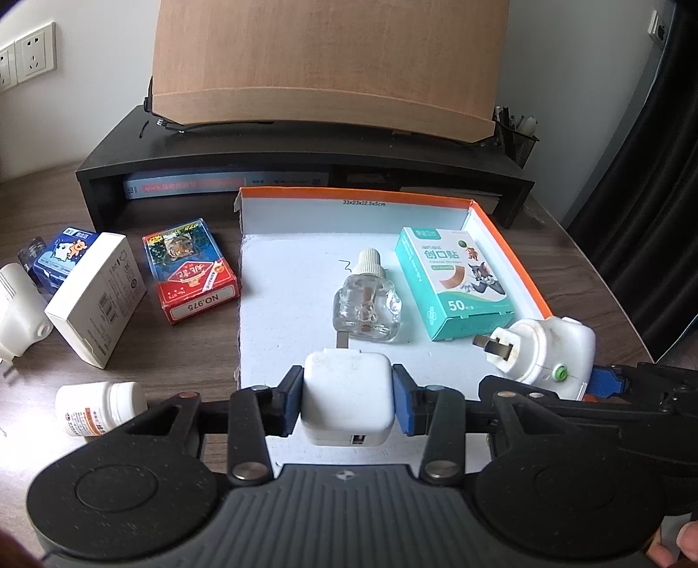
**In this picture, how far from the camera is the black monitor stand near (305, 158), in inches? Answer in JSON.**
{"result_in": 10.6}

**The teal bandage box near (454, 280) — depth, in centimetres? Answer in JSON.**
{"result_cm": 24.3}

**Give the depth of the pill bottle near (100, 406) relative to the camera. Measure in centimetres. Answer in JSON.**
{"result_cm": 13.0}

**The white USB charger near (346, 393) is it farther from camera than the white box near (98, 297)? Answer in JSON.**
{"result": false}

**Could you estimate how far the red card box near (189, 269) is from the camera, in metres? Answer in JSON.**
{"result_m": 0.225}

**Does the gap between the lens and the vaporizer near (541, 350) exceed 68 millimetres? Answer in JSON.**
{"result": true}

